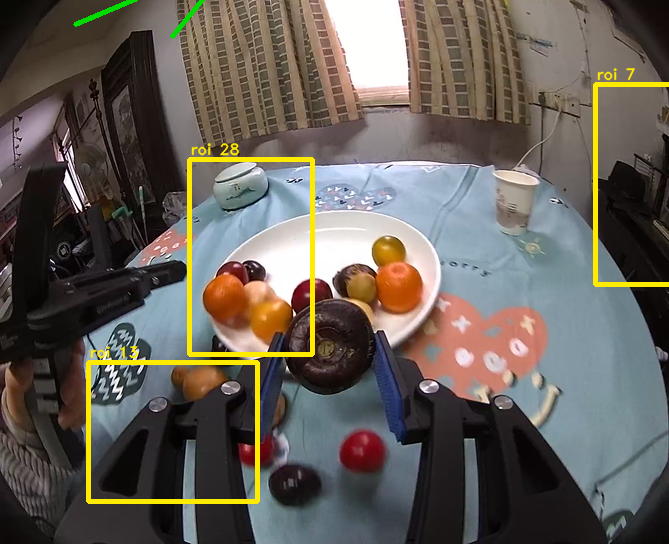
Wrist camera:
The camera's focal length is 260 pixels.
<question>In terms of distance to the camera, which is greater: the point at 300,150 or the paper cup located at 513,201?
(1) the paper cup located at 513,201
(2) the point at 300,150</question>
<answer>2</answer>
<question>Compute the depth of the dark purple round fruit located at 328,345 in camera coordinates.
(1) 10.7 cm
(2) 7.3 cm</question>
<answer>1</answer>
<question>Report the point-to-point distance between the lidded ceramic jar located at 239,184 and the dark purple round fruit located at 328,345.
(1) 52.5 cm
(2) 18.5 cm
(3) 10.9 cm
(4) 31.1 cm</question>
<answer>1</answer>
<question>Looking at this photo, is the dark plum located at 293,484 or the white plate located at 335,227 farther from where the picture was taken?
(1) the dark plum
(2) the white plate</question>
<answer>2</answer>
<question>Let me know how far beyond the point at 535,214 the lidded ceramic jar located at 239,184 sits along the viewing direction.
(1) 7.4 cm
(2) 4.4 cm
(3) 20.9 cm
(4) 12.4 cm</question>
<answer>3</answer>
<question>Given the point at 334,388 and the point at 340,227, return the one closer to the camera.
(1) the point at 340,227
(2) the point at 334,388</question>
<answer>2</answer>
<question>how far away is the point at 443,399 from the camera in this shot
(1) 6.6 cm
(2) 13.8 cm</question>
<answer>1</answer>
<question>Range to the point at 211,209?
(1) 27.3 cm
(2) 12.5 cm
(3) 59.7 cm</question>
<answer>3</answer>
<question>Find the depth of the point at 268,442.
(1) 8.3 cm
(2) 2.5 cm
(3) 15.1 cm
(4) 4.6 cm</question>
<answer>3</answer>
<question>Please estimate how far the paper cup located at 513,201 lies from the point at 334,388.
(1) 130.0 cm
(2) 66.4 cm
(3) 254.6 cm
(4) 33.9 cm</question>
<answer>4</answer>
